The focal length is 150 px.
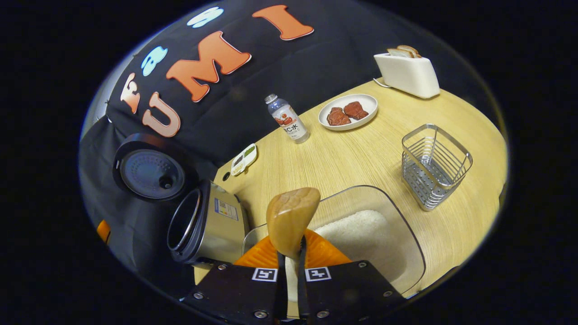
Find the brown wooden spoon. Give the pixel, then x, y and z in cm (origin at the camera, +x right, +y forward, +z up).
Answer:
[291,216], at (0.1, 8.0, -3.5)

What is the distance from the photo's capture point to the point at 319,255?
0.081m

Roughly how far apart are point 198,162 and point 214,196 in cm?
65.7

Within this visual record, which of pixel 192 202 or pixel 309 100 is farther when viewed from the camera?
pixel 309 100

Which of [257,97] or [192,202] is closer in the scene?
[192,202]

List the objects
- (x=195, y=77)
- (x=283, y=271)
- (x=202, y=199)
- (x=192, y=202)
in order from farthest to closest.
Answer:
(x=195, y=77)
(x=192, y=202)
(x=202, y=199)
(x=283, y=271)

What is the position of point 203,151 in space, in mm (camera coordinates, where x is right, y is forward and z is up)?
(-529, 766, 89)

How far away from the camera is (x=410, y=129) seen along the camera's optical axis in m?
0.244

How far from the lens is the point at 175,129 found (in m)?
0.616

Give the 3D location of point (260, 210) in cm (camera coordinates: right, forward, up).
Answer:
(-8.1, 36.7, -13.8)

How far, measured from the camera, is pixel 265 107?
0.633 meters

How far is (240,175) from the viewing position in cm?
58.1

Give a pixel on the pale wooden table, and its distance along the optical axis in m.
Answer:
(361, 158), 0.293 m

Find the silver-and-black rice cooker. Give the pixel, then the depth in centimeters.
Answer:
[203,221], 20.6 centimeters

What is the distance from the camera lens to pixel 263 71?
0.499 metres

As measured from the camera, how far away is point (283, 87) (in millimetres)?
566

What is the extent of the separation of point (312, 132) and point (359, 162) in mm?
245

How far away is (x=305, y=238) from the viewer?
10.6 centimetres

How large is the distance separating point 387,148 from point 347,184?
129mm

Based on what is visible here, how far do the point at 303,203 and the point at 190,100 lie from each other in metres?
0.768
